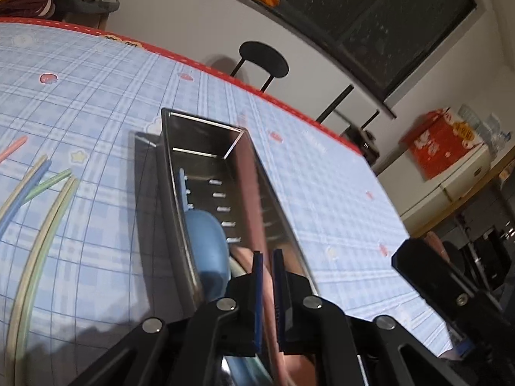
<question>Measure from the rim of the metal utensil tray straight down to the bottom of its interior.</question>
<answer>4.0 centimetres</answer>
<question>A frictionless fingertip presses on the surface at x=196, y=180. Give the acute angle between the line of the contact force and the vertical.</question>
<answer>2°</answer>
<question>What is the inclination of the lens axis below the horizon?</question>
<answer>36°</answer>
